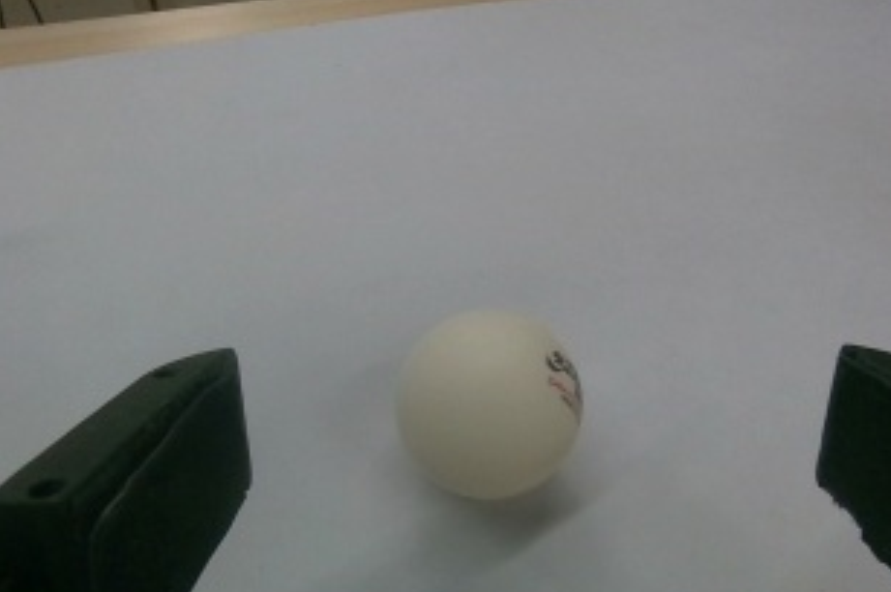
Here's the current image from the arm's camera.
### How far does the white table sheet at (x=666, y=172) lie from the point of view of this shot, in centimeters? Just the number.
24.6

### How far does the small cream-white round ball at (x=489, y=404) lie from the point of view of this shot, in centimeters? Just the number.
11.9

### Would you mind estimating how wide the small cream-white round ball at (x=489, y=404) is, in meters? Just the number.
0.037

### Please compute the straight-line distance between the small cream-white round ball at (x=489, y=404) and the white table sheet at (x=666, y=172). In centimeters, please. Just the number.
16.5

